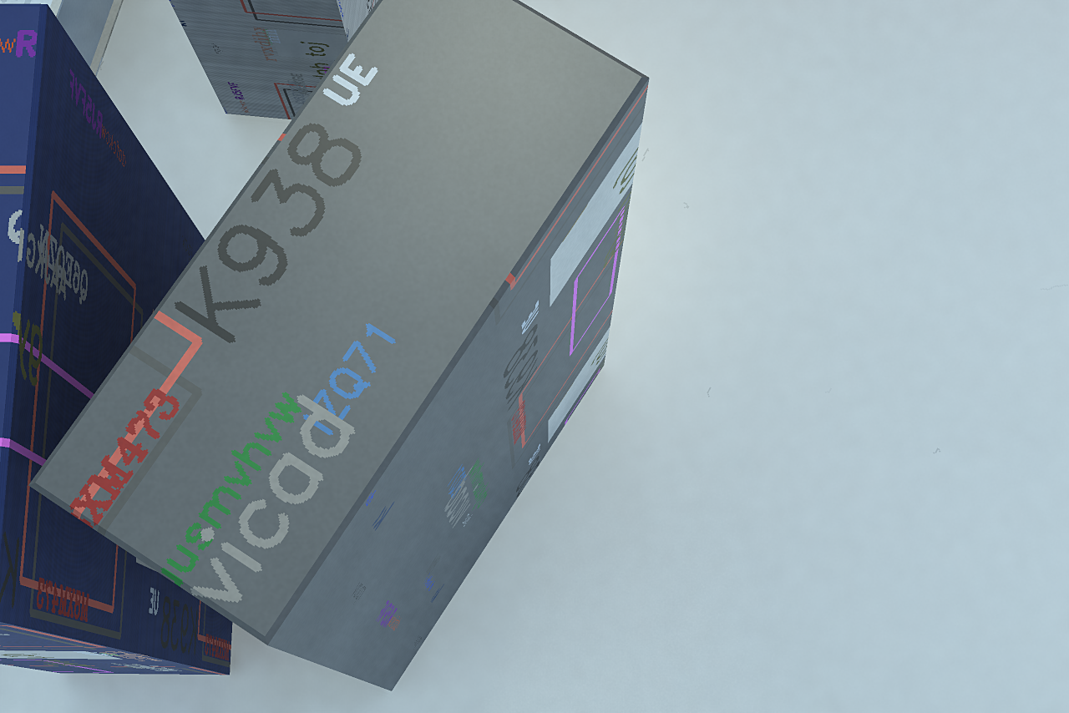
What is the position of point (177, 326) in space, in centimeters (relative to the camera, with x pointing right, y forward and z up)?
(-4.7, 21.7, 0.4)

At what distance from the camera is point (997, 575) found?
38.5 centimetres

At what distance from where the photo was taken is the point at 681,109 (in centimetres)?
41.2

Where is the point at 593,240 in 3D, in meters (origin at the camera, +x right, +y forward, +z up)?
(0.010, 0.265, 0.019)

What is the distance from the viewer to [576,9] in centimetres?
41.9

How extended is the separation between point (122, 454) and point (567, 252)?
2.90 inches

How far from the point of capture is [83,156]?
25.6 centimetres

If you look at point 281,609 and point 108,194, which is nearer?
point 281,609

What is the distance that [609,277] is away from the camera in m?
0.310

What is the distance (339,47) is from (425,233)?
156 mm

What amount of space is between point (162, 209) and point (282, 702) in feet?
0.423

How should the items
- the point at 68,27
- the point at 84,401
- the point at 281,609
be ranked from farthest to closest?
the point at 68,27 > the point at 84,401 > the point at 281,609

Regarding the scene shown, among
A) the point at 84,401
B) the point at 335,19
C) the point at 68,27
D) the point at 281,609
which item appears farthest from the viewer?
the point at 68,27

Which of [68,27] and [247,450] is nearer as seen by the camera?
[247,450]

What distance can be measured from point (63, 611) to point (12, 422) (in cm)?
3.8

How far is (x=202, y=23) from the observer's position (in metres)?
0.359

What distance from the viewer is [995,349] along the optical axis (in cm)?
39.7

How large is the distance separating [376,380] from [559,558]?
17.8 cm

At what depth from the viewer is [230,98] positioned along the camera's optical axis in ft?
1.317

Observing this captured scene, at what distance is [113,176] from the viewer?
275 mm

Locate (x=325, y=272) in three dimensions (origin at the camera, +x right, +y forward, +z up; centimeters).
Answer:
(-2.8, 21.9, 1.1)

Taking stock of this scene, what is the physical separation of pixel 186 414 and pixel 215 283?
1.8 centimetres
